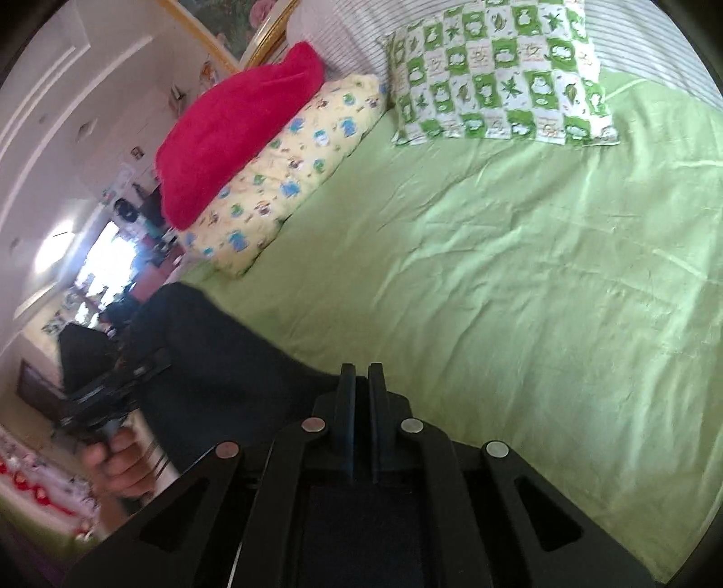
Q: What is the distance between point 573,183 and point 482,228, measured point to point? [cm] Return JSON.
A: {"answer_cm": 11.1}
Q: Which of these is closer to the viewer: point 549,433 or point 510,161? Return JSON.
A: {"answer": "point 549,433"}
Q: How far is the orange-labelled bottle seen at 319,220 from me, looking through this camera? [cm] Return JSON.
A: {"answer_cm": null}
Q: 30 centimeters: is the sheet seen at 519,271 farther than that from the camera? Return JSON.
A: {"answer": false}
